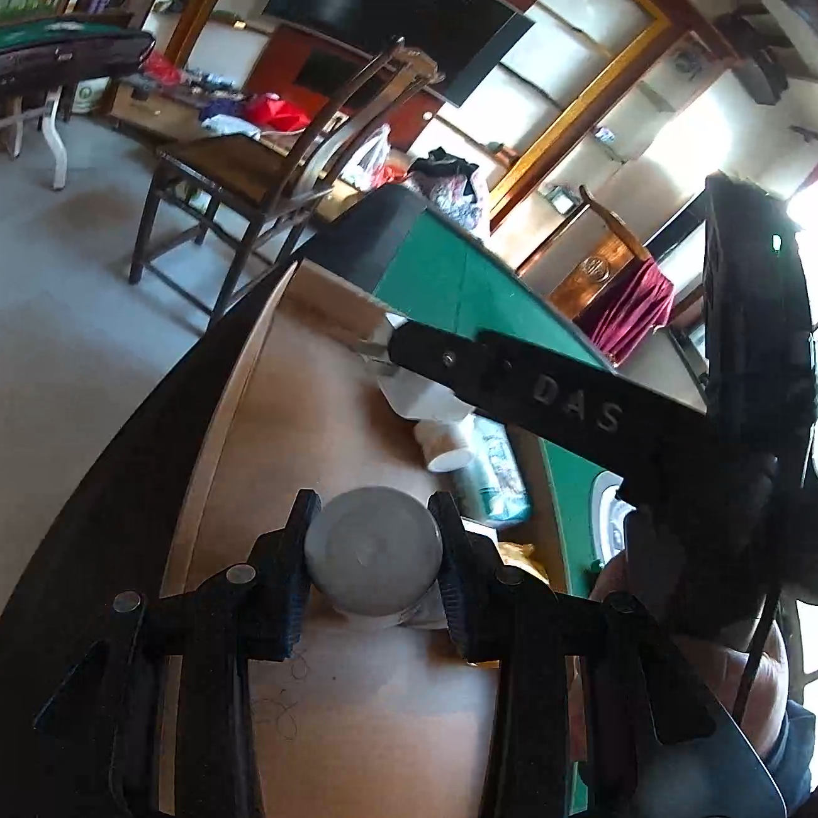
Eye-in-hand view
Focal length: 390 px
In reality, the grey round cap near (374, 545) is 34 mm wide.
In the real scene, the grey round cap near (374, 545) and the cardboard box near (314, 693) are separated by 92 mm, point to point.
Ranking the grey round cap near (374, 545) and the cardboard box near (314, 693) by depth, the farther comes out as the cardboard box.
